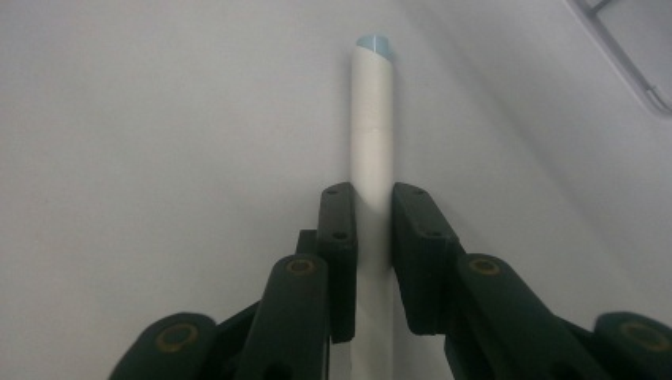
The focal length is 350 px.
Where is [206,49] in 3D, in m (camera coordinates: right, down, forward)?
(-0.044, -0.048, 0.117)

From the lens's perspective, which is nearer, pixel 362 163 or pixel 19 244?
pixel 362 163

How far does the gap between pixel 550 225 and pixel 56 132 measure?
0.169 metres

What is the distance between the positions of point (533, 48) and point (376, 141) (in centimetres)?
6.8

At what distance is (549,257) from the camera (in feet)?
0.362

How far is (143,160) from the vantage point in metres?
0.117

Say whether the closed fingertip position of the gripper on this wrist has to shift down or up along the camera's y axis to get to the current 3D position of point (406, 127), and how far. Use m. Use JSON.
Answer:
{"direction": "up", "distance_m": 0.027}

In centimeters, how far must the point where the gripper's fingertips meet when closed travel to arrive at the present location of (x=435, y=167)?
2.7

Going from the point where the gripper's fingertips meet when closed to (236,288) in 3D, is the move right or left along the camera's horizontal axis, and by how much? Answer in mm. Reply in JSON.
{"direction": "left", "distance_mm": 42}

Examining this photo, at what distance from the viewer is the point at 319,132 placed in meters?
0.115

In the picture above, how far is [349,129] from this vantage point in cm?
11.4

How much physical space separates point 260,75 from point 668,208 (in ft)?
0.456

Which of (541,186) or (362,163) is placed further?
(541,186)

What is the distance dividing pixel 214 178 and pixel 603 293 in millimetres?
132

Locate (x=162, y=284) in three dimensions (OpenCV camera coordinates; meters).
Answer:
(-0.058, 0.032, 0.115)

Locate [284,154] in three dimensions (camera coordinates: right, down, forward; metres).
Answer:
(-0.017, -0.012, 0.115)

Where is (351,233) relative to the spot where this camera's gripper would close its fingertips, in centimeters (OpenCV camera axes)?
(-0.6, 0.3, -3.9)

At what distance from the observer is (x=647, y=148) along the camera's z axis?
0.110 meters

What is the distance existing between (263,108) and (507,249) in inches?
3.64

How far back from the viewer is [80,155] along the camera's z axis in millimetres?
117

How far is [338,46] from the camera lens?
11.5cm

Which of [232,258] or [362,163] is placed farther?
[232,258]

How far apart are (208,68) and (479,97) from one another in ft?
0.300

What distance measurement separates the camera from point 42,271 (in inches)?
4.59

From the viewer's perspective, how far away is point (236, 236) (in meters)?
0.115
